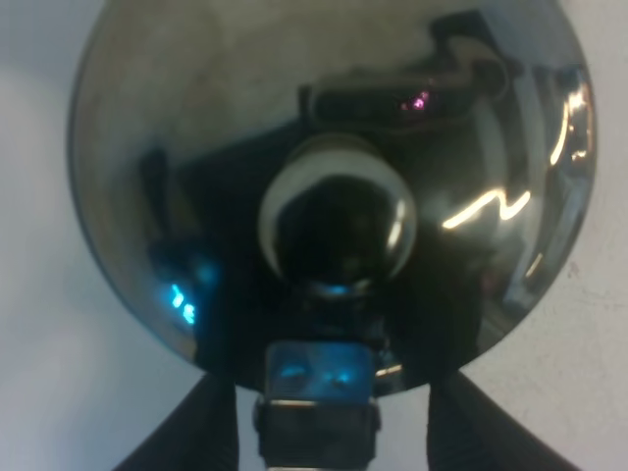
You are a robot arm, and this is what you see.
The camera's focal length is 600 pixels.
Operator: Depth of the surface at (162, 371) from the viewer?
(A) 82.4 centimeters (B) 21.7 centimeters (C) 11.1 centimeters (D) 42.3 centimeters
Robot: (B)
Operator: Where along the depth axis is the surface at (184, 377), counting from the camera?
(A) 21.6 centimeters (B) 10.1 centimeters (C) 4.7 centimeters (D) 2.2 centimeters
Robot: (A)
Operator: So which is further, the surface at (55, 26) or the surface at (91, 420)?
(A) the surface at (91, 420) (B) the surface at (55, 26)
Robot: (A)
